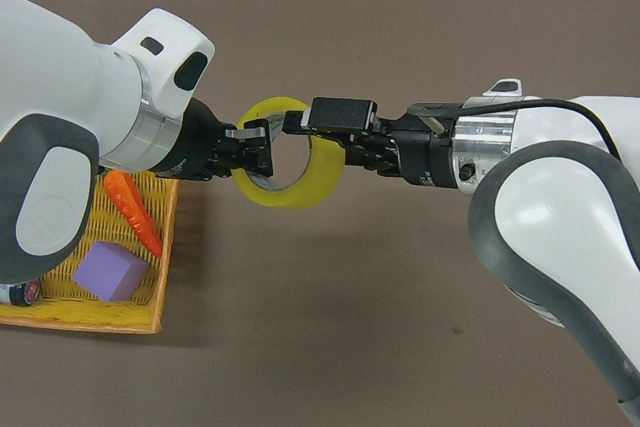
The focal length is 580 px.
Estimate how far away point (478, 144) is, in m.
0.455
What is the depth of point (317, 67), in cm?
87.5
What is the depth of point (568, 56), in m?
0.877
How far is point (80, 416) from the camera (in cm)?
81.4
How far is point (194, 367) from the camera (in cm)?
83.6
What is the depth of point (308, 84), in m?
0.874
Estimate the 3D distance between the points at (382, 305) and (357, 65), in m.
0.360
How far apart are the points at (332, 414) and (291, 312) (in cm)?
15.5
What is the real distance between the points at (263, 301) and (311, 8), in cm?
44.6
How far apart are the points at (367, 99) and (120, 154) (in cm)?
49.5
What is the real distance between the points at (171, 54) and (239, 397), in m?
0.554
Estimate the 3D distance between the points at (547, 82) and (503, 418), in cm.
49.9
